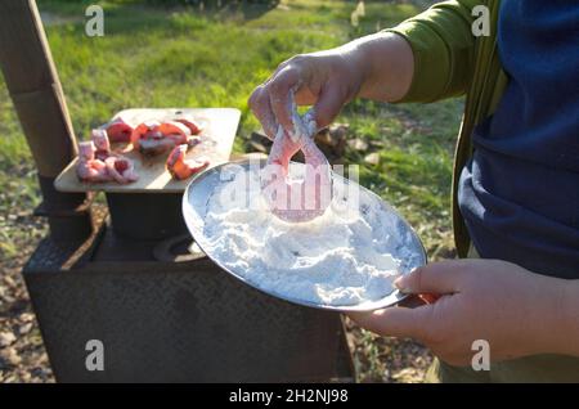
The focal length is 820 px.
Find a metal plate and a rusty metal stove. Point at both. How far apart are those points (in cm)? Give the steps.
Metal plate: pixel (198, 234), depth: about 79.8 cm
Rusty metal stove: pixel (173, 318), depth: about 109.8 cm
Offset across the image: about 14.0 cm
Depth offset = 109.8 - 79.8 = 30.0 cm
Distance = sqrt(offset across the image^2 + depth offset^2) = sqrt(14.0^2 + 30.0^2) = 33.1 cm
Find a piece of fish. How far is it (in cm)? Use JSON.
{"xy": [184, 163], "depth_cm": 106.6}
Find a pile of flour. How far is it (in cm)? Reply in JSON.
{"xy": [309, 247], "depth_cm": 80.8}
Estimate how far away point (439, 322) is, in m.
0.719
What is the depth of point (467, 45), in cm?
87.8
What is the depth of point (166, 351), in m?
1.129
